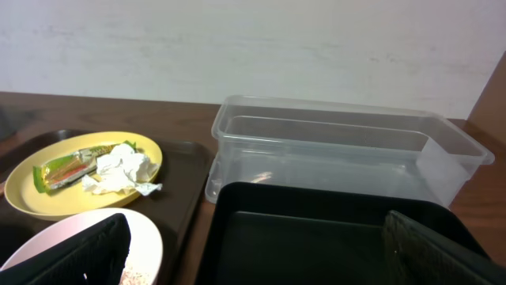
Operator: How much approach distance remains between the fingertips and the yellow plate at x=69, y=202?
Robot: Around 7.2 inches to go.
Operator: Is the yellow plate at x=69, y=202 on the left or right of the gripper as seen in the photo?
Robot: Confirmed: left.
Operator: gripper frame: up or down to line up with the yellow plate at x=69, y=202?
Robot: Shift down.
